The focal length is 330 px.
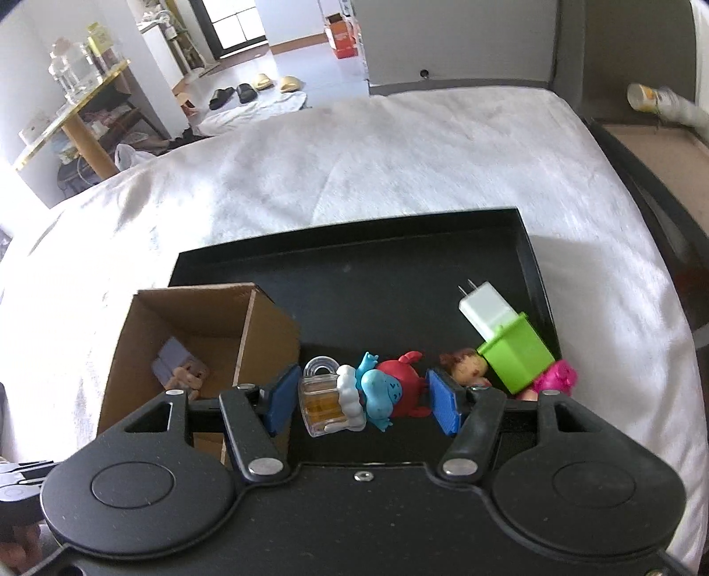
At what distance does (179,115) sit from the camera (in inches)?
59.45

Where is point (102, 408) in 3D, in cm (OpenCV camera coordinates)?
(-22.5, 10.0, 20.6)

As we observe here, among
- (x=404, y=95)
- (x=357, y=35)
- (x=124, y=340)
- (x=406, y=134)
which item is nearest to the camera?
(x=124, y=340)

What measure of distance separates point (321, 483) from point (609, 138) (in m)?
0.617

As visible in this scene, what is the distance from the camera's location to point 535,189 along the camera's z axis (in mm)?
368

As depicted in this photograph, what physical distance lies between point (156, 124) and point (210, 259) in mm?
1577

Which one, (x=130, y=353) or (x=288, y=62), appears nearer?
(x=130, y=353)

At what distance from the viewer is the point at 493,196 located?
0.378 m

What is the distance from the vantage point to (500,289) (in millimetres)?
310

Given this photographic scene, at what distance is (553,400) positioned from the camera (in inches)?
3.12

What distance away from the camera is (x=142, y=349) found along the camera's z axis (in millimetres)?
265

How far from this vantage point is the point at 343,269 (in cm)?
35.4

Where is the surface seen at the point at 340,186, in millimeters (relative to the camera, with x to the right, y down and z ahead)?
(-31, -146, 440)

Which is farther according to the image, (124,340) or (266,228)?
(266,228)

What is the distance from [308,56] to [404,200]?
217.8 centimetres

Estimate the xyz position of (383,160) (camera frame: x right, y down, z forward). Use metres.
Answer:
(0.030, -0.190, 0.448)

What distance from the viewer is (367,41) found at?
1.134 metres

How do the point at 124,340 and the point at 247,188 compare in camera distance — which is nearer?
the point at 124,340

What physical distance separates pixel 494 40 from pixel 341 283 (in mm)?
1466

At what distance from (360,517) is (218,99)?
225.1 cm

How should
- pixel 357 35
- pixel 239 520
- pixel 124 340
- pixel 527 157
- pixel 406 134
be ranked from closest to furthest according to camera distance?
pixel 239 520 → pixel 124 340 → pixel 527 157 → pixel 406 134 → pixel 357 35

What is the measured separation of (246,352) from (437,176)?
331mm

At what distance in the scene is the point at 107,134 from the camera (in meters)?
1.011
